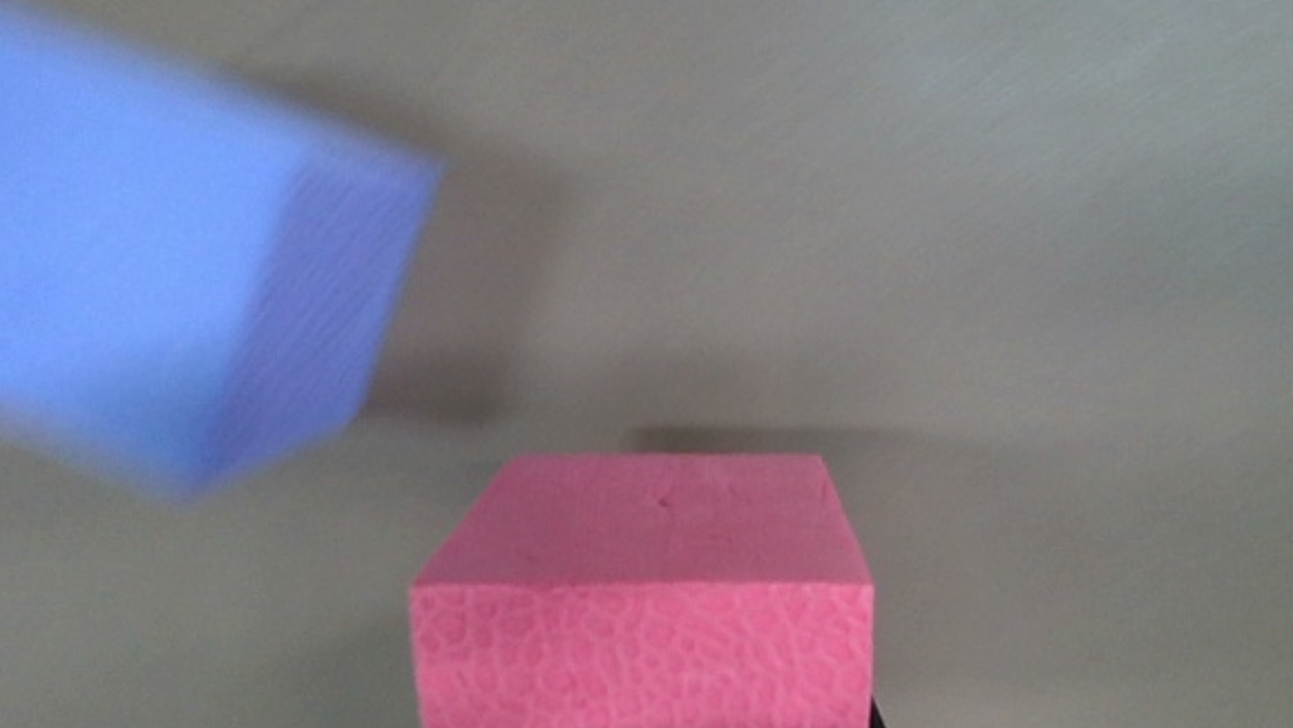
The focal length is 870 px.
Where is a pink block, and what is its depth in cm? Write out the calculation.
Location: (642, 628)
Endpoints: (418, 684), (869, 684)
Size in the image = 869 - 418 = 451 px
Real size ~ 5.8 cm
Distance from the camera = focal length * real size / size in the image = 870 * 5.8 / 451 = 11.2 cm
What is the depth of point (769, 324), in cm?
19.1
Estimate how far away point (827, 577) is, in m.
0.110
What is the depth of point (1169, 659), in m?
0.197
